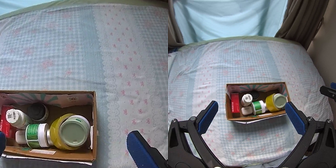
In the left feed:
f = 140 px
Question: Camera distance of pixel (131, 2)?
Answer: ~0.605 meters

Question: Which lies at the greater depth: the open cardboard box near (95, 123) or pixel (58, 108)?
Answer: Pixel (58, 108)

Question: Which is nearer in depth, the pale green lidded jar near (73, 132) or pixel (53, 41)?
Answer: The pale green lidded jar near (73, 132)

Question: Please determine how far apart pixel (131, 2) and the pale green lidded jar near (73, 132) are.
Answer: ~0.651 meters

